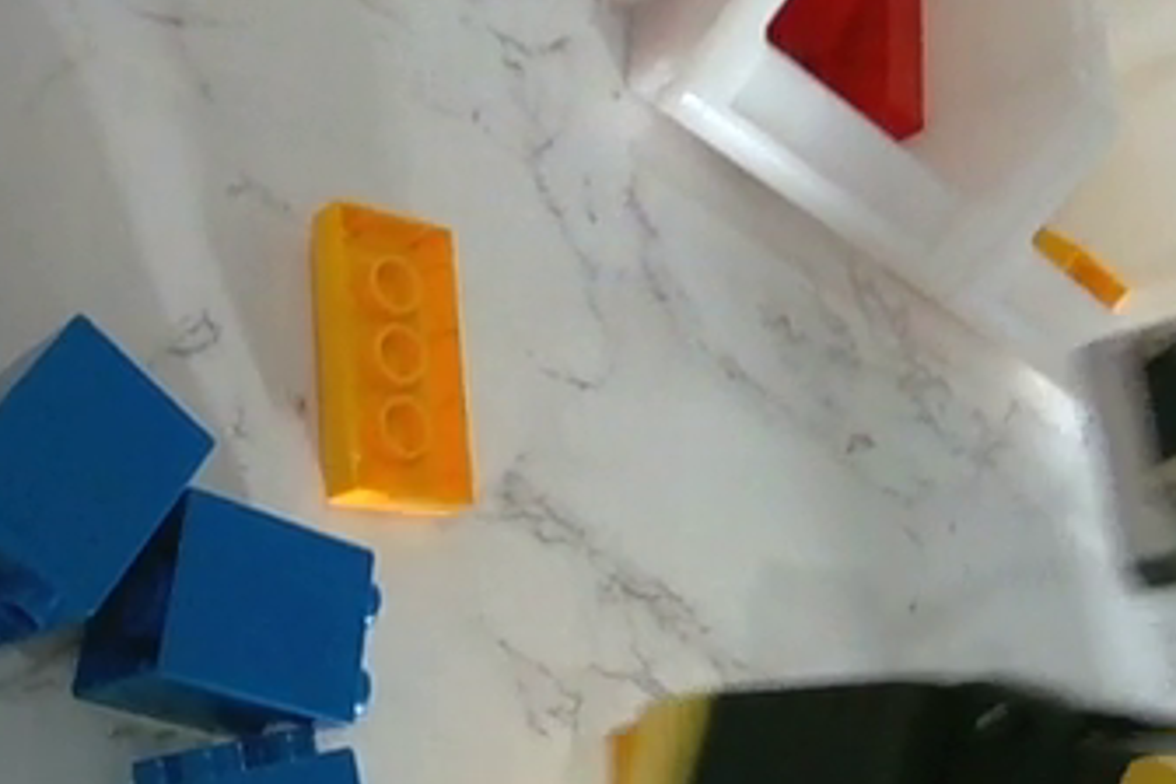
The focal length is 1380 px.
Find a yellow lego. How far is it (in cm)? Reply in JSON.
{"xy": [383, 267], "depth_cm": 29.4}
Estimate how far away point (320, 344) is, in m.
0.288
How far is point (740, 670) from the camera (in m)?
0.345
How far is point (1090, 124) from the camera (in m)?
0.388
